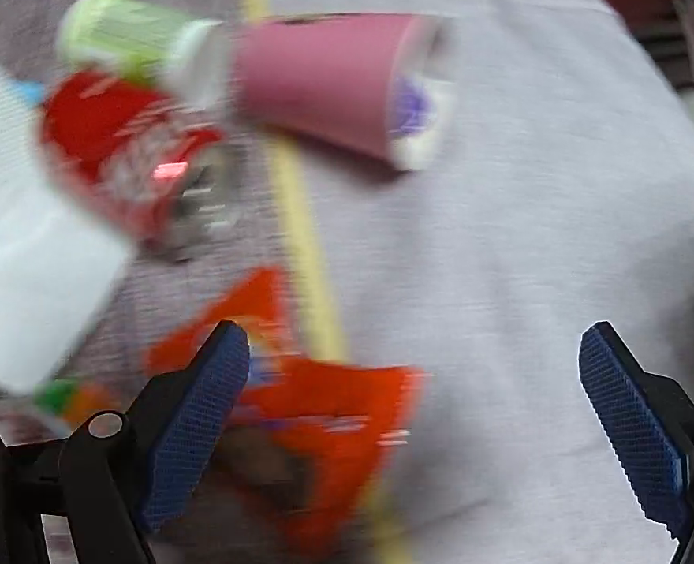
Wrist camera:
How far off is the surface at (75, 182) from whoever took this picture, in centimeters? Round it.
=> 18 cm
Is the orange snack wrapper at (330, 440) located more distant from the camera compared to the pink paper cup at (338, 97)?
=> No
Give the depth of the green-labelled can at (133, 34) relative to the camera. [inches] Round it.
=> 8 in
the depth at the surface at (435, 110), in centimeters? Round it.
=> 23 cm
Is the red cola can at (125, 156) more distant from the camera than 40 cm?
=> No
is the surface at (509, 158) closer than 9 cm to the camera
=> No
